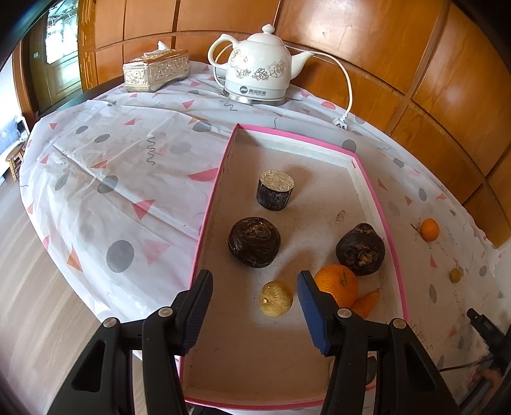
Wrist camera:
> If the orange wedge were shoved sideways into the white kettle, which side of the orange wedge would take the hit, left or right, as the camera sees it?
Left
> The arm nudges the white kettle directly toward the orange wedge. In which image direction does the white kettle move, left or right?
Right
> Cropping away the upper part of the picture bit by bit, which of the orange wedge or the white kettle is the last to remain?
The orange wedge
